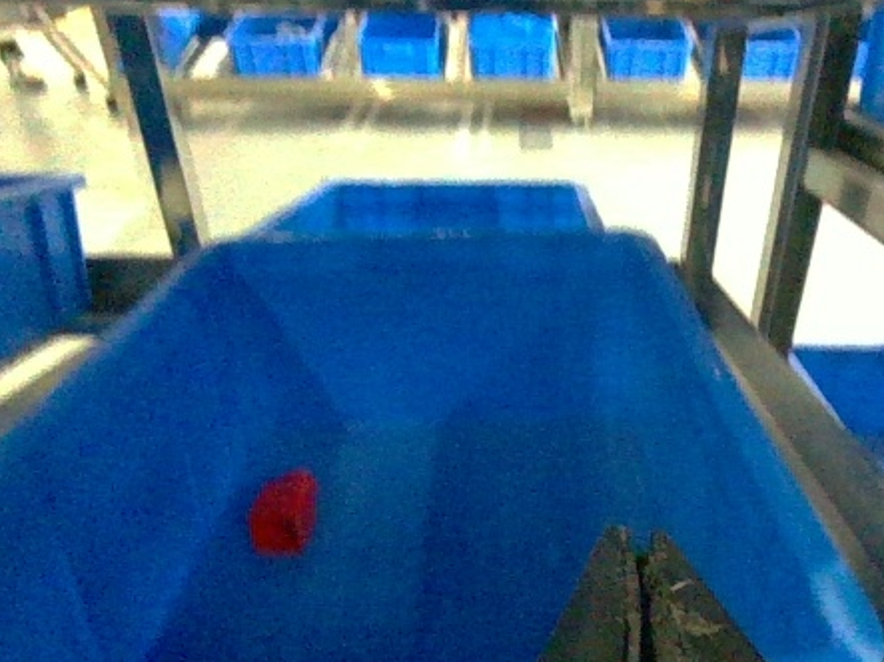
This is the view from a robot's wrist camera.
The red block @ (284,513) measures 4.3 centimetres across.
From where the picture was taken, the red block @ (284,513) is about 51.4 centimetres away.
